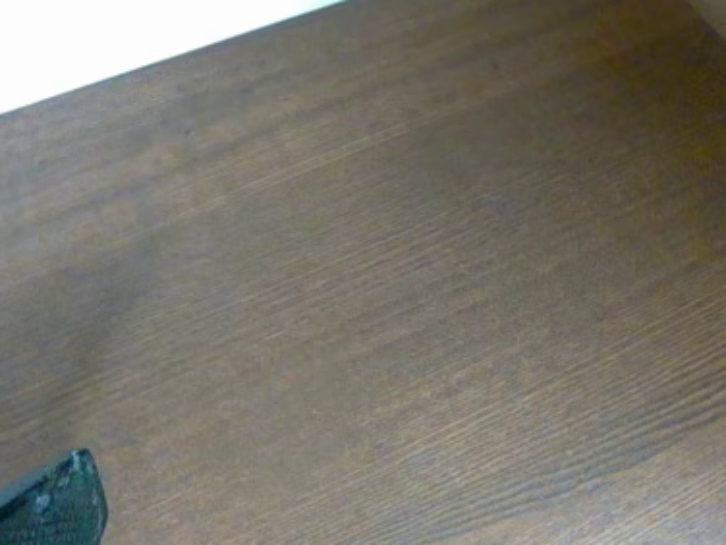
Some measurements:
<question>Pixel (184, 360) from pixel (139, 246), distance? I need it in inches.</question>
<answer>3.5</answer>
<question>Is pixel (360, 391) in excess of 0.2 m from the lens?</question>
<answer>Yes.</answer>
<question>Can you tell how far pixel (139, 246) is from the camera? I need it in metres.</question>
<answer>0.430</answer>
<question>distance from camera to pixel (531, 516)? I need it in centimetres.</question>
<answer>35.0</answer>
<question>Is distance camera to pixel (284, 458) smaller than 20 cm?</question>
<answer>No.</answer>
